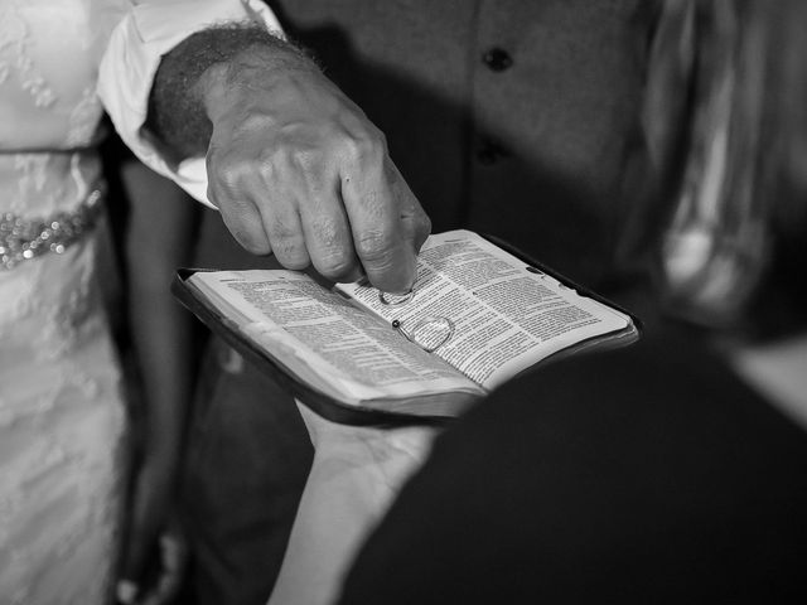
**depth of the book page @ x=488, y=309
Give it in metres. Just the number.**
0.586

**Would the open book @ x=405, y=333 be more than 0.3 metres from the camera in this shot?**
Yes.

**Check if the point at x=67, y=161 is closer to camera than the wedding ring @ x=429, y=332.**
No.

**What is the distance between the camera and the point at x=387, y=110 in metres? Just the number.**
0.820

